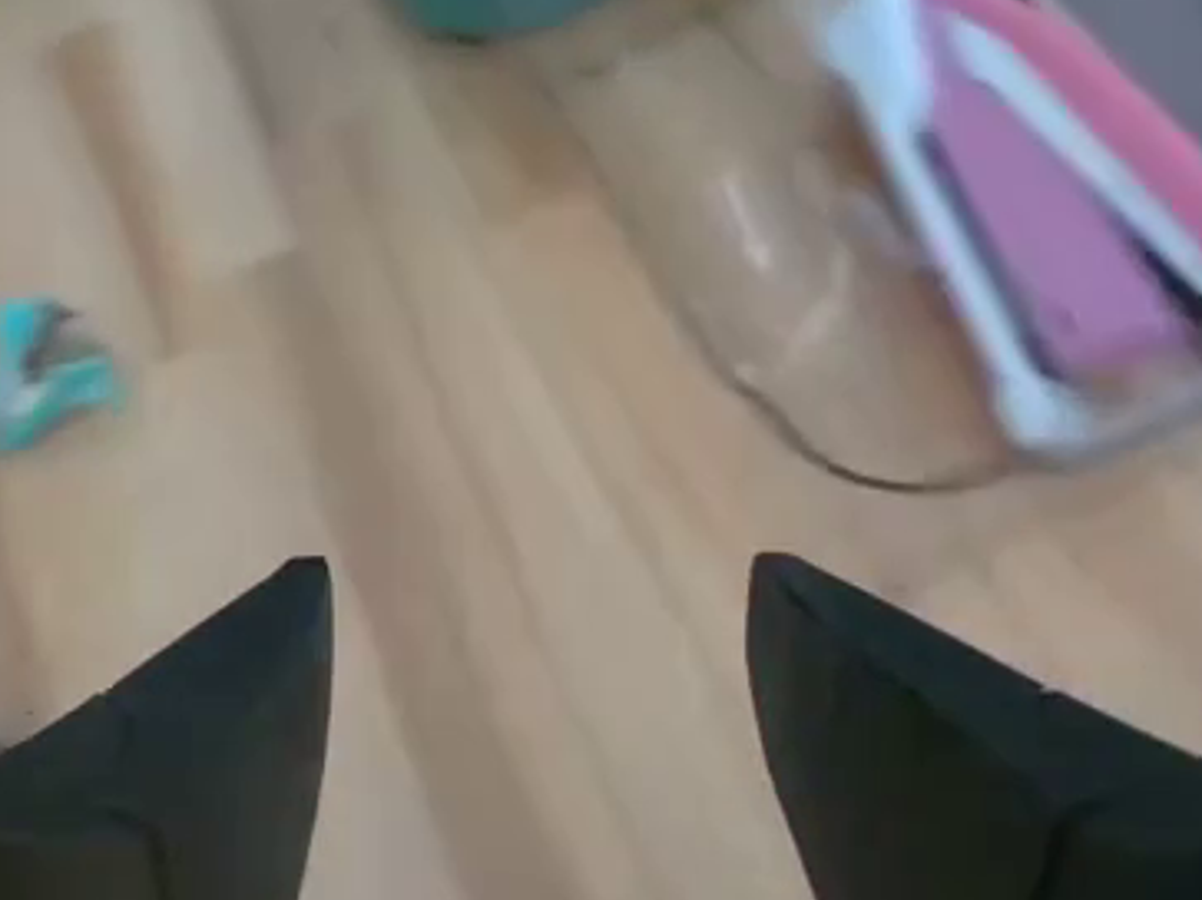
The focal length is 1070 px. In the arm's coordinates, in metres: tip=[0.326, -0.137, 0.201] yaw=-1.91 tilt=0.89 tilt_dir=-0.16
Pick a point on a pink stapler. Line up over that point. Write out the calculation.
Pink stapler: pixel (1114, 259)
Going straight down, the gripper lands at: (655, 857)
Error right in the picture: about 0.139 m
Error up in the picture: about 0.140 m
Picture right, in the arm's axes = (cos(yaw), sin(yaw)) = (cos(-1.91), sin(-1.91)) = (-0.333, -0.943)
Picture up, in the arm's axes = (-sin(yaw), cos(yaw)) = (0.943, -0.333)
Move = error right * picture right + error up * picture up = 0.139 * (-0.333, -0.943) + 0.140 * (0.943, -0.333) = (0.086, -0.178) m
Goal = tip + move = (0.326, -0.137) + (0.086, -0.178) = (0.412, -0.315) m
Distance to move = sqrt(0.086^2 + (-0.178)^2) = 0.198 m
Lined up to begin with (within 0.02 m)? 0.198 >= 0.02, so no
